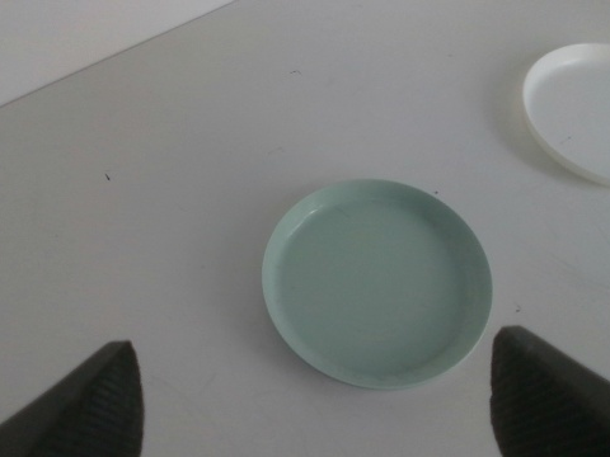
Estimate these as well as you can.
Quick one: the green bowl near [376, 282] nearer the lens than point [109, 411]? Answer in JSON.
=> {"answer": false}
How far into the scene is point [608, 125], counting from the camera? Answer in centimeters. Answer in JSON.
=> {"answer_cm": 61.0}
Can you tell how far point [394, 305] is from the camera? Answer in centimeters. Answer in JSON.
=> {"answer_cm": 49.0}
